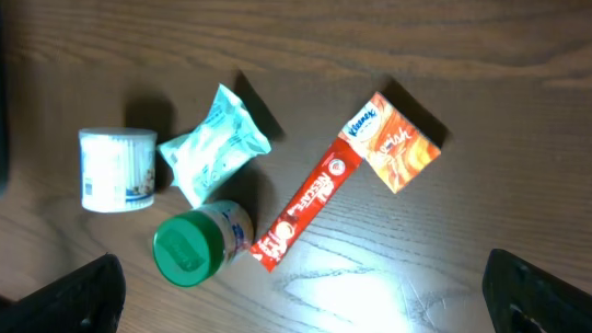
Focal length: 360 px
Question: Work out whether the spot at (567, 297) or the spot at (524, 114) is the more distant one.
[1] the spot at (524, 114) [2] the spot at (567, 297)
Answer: 1

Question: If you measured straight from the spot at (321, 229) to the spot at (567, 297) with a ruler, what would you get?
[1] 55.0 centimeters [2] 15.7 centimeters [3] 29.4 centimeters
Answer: 3

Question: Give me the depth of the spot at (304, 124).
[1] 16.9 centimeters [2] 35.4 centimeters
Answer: 2

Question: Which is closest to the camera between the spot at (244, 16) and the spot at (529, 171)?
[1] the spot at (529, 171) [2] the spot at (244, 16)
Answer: 1

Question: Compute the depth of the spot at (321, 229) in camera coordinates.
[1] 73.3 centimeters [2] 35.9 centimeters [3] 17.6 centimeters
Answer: 2

